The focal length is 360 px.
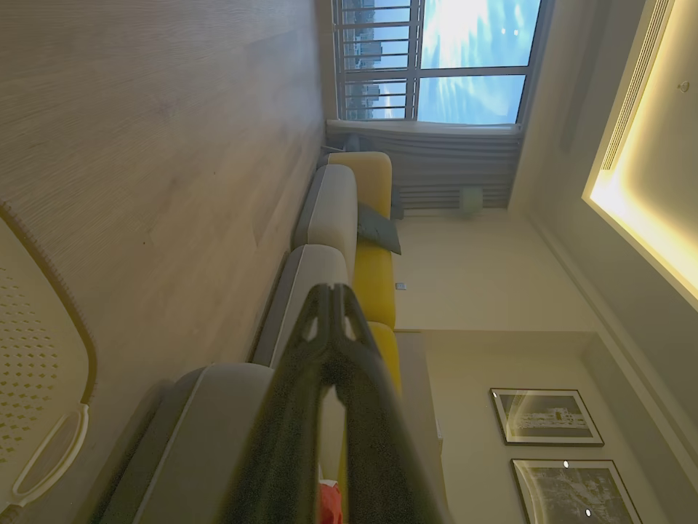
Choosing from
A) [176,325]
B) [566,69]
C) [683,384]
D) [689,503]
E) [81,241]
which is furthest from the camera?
[566,69]

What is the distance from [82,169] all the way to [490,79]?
174.63 inches

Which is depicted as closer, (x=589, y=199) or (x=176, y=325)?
(x=176, y=325)

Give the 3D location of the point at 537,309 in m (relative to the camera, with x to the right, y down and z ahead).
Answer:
(1.518, 0.384, 2.897)

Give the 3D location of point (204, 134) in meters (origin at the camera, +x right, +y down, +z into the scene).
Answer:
(-0.440, -0.388, 1.051)

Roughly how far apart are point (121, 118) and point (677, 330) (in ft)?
10.277

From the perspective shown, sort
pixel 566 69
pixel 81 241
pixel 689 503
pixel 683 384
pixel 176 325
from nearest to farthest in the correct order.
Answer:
pixel 81 241 < pixel 176 325 < pixel 689 503 < pixel 683 384 < pixel 566 69

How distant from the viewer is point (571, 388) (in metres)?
2.645

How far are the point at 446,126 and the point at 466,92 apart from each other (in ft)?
2.128

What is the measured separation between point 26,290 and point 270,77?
166.4 cm

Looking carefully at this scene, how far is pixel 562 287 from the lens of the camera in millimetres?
3117

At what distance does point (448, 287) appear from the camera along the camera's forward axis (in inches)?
123.07

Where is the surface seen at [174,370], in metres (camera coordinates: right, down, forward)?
(-0.445, 0.274, 0.893)

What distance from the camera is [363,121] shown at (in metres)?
3.982

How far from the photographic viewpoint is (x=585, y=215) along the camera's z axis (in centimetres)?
328.4

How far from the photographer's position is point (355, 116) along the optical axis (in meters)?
4.054

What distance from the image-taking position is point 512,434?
2.385 meters

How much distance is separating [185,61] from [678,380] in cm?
314.0

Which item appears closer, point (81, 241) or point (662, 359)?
point (81, 241)

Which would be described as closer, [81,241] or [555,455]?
[81,241]

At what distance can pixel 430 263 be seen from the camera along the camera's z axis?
341.0 cm

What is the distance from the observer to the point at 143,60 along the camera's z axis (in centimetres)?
75.3

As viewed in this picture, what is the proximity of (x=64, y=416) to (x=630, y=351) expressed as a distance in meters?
3.205
